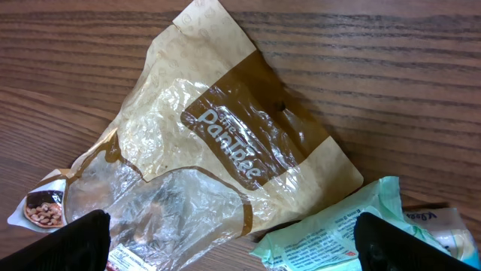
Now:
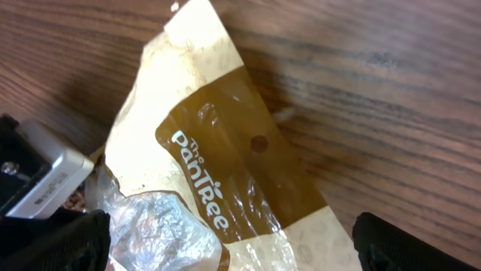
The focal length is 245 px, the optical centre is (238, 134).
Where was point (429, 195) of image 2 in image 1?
[424, 103]
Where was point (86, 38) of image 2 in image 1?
[34, 24]
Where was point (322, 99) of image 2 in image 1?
[298, 29]
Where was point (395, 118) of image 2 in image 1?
[377, 30]
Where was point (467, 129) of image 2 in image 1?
[453, 22]
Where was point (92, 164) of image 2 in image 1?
moved
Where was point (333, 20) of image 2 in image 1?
out of view
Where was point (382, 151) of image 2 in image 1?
[370, 69]
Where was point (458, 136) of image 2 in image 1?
[444, 33]
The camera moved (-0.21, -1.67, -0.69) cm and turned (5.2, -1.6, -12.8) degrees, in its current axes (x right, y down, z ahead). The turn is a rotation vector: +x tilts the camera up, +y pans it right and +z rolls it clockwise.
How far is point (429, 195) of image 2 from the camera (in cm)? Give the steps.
Same point in image 1: (424, 103)
Lens distortion: small
With the camera's turn undone = (424, 103) rotated by (-5.2, 1.6, 12.8) degrees = (435, 168)
Parallax in y = 168 - 195 = -27 px
Pixels from centre = 168 - 134 = 34 px
Depth = (focal length × move down - pixels from centre × move ahead) / parallax = (245 × (-1.67) - 34 × (-0.69)) / (-27) = (-409.15 - (-23.46)) / (-27) = -385.69 / (-27) = 14.3 cm
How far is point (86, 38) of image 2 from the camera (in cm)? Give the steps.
Same point in image 1: (34, 24)
Lens distortion: small
With the camera's turn undone = (34, 24) rotated by (-5.2, 1.6, 12.8) degrees = (78, 13)
Parallax in y = 13 - 38 = -25 px
Pixels from centre = 13 - 134 = -121 px
Depth = (focal length × move down - pixels from centre × move ahead) / parallax = (245 × (-1.67) - (-121) × (-0.69)) / (-25) = (-409.15 - 83.49) / (-25) = -492.64 / (-25) = 19.7 cm
